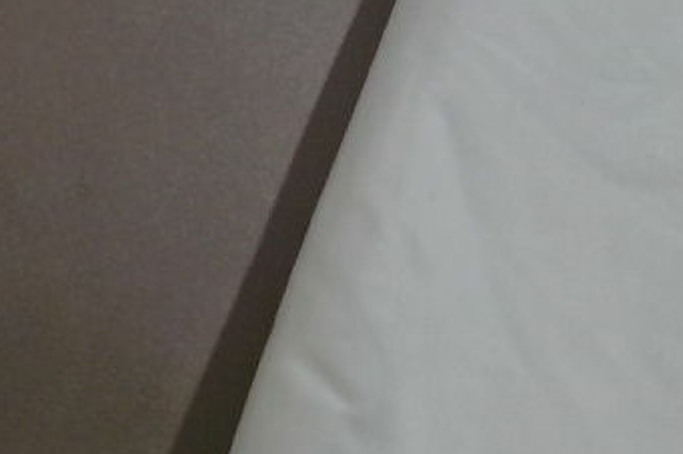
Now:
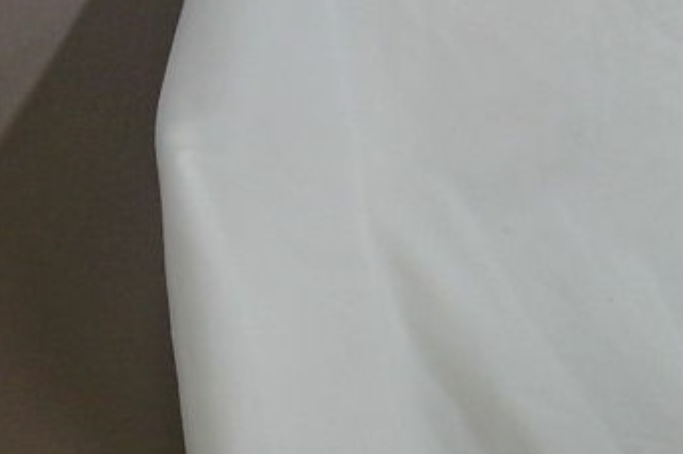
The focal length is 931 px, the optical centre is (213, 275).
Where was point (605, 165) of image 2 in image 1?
out of view
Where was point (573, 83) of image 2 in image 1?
out of view
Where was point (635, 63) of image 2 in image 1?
out of view
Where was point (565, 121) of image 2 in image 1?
out of view
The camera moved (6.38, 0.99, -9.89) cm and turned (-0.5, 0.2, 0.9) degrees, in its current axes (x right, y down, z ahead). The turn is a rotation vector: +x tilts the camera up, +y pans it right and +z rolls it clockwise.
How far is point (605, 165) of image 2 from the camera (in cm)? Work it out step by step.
In image 1: out of view, so can't triangulate
Depth by eye ≈ 37.5 cm
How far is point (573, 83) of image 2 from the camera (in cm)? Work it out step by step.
In image 1: out of view, so can't triangulate
Depth by eye ≈ 36.8 cm
